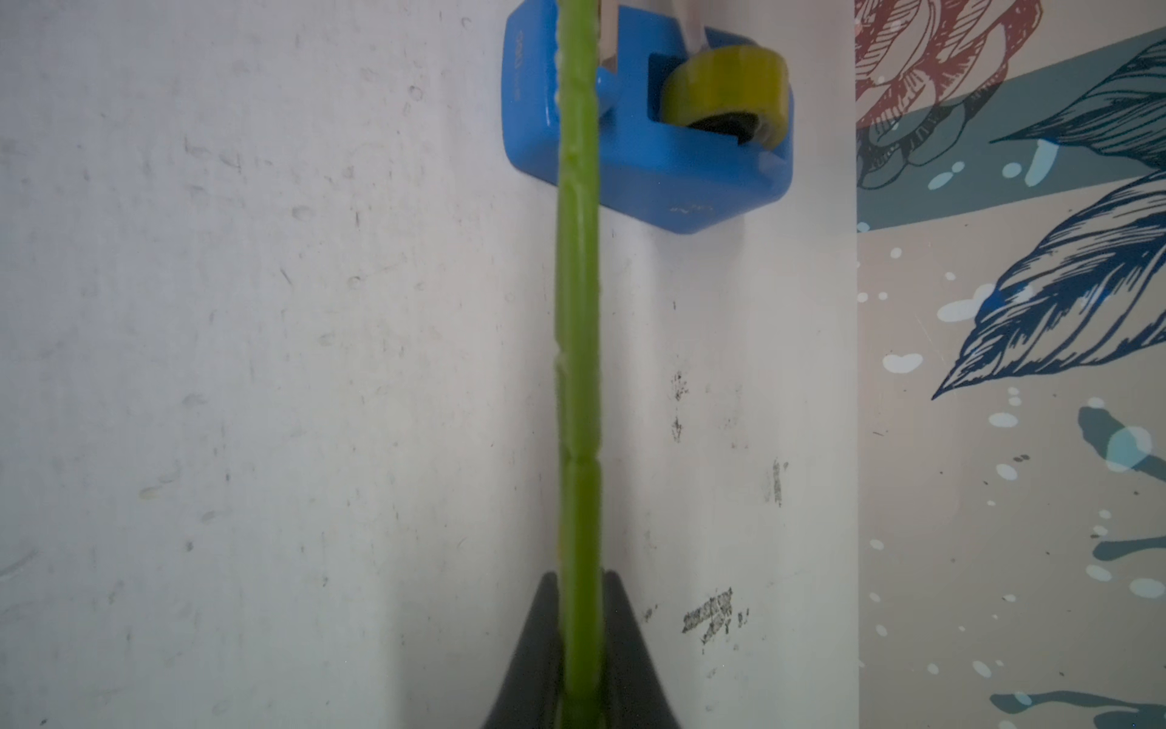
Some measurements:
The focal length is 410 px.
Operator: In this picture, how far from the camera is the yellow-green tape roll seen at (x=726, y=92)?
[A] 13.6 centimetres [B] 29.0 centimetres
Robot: A
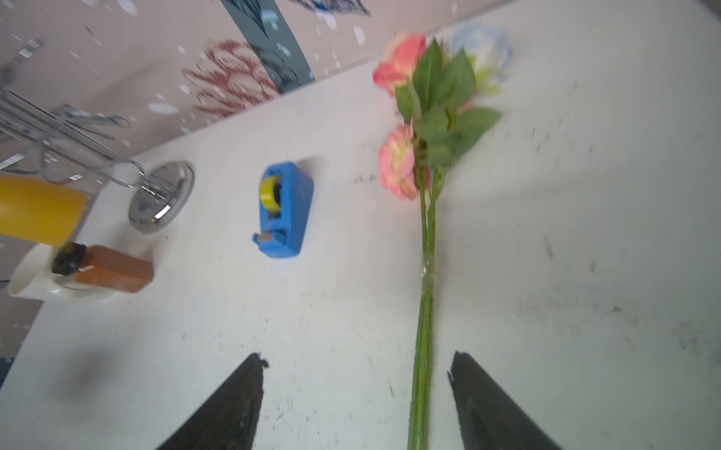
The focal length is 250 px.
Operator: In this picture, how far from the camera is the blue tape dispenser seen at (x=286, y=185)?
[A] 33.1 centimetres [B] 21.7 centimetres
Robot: A
